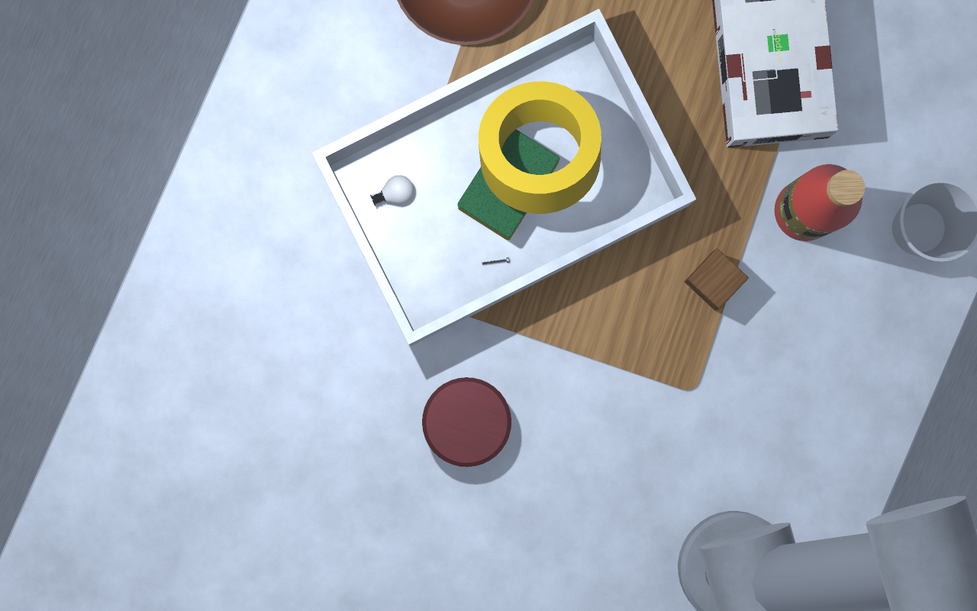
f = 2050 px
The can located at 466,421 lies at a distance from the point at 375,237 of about 0.20 m.
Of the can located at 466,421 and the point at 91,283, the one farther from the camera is the point at 91,283.
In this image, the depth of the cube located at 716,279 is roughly 1.94 m.
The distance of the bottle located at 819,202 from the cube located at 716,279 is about 0.16 m.
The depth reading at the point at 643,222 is 1.91 m.
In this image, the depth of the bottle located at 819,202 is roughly 1.81 m.
